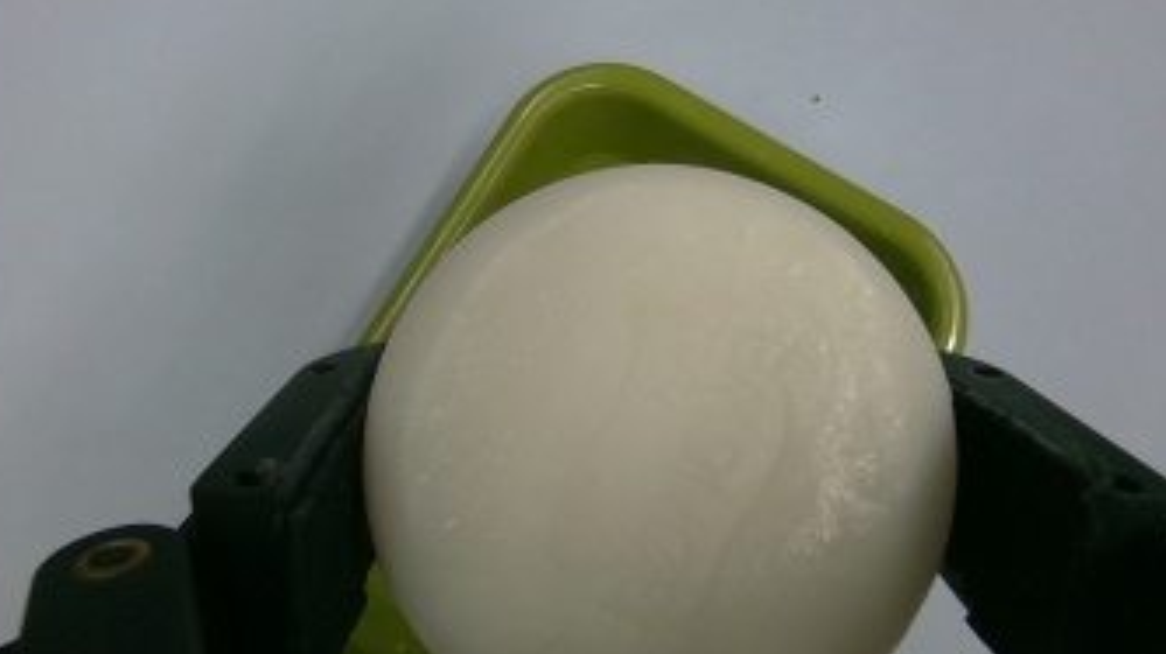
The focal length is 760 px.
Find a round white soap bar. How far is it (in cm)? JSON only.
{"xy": [663, 421], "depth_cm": 7.5}
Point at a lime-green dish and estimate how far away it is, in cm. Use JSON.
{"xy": [607, 117], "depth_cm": 15.2}
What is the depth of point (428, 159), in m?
0.18
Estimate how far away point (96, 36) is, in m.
0.19
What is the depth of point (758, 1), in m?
0.19
